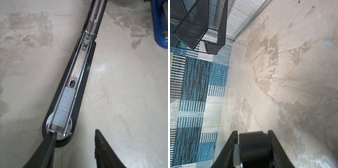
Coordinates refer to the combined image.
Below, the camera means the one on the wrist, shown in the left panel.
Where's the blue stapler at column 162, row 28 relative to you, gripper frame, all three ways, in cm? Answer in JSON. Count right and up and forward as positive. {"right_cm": 18.6, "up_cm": 9.1, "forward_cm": 15.6}
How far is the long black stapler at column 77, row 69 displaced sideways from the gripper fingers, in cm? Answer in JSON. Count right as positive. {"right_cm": 0.5}
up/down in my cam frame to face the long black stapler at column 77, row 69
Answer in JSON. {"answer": "up"}
